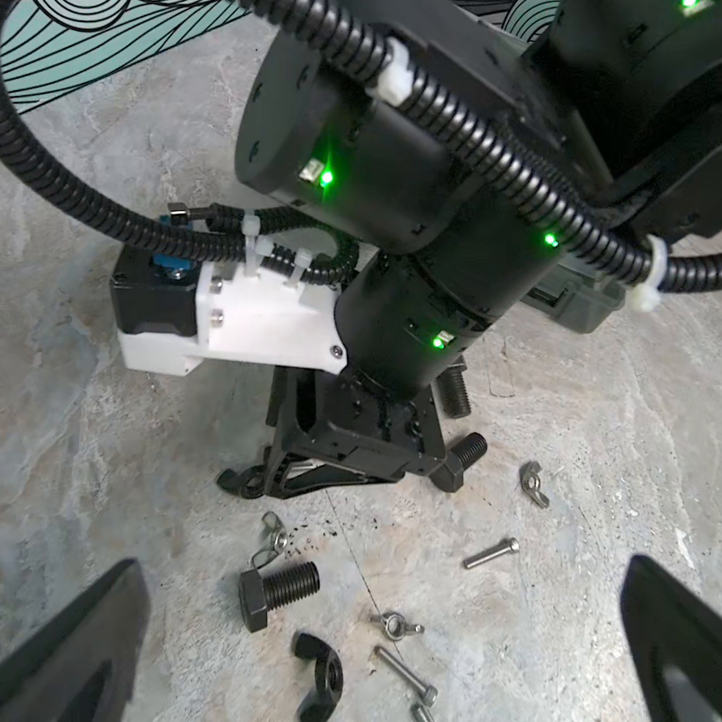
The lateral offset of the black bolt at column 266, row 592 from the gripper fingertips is 6 centimeters to the left.
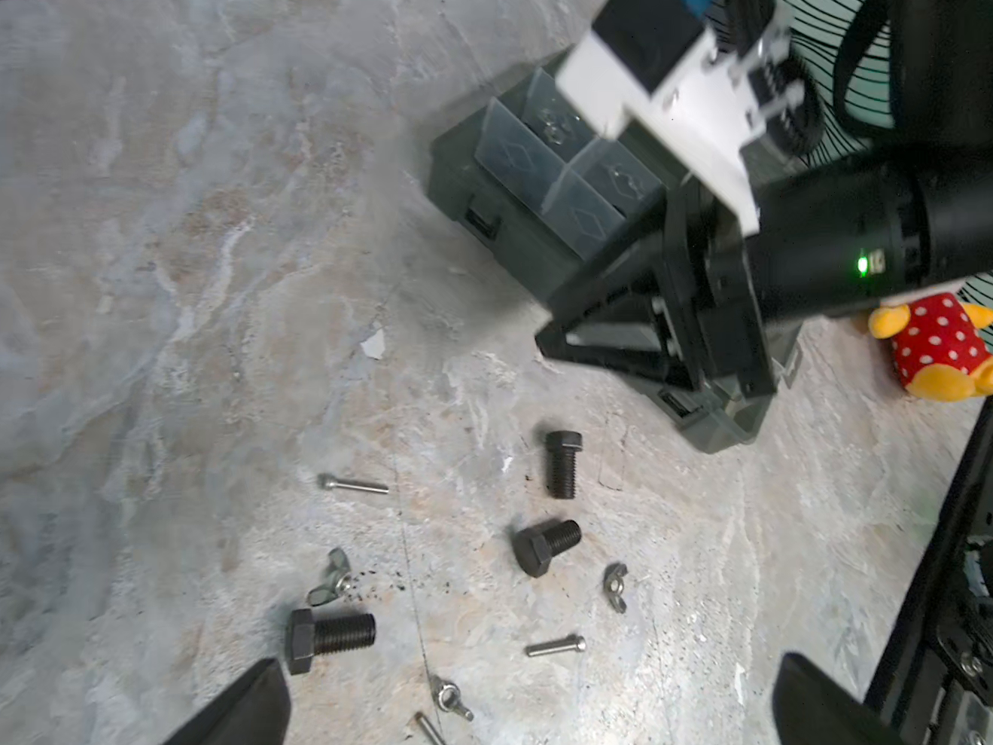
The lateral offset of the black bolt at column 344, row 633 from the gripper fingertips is 9 centimeters to the left.
